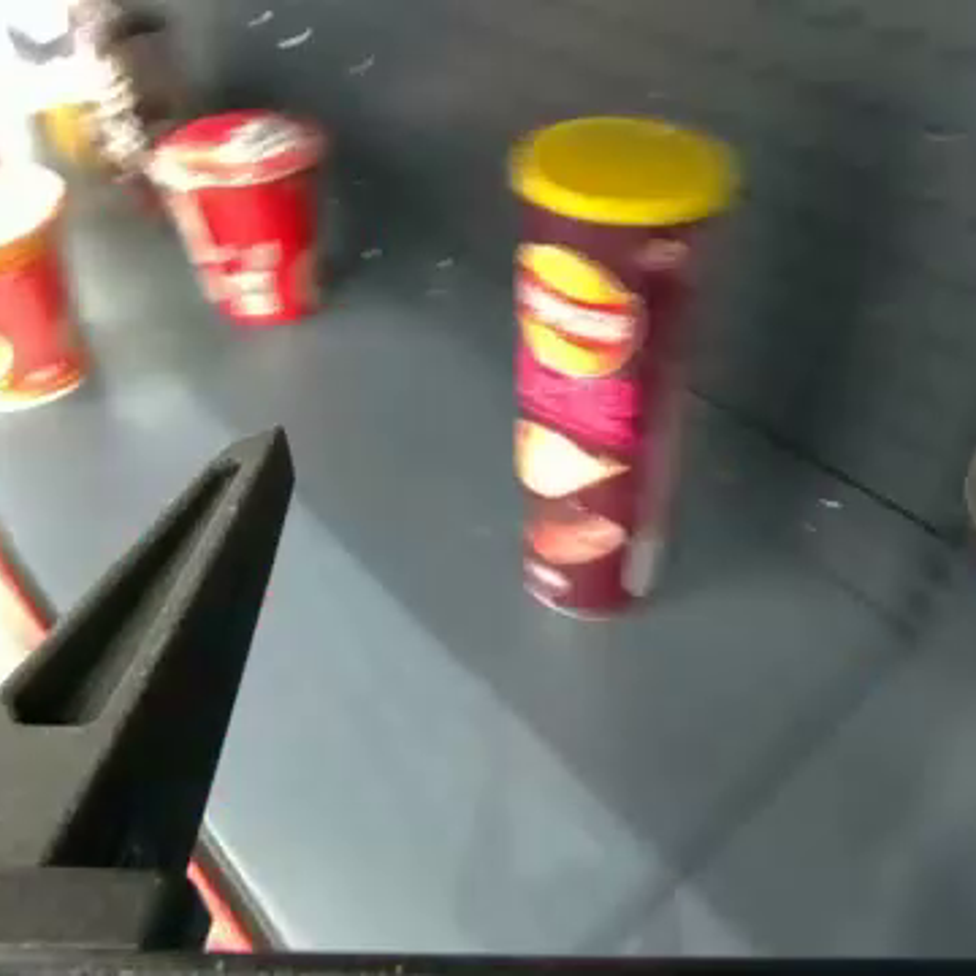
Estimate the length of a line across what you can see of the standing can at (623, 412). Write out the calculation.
Real size ≈ 22.0 cm
Endpoints: (623, 117), (623, 608)
Apparent size = 608 - 117 = 491 px
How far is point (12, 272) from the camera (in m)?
0.467
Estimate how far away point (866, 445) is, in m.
0.416
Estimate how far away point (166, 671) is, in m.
0.084
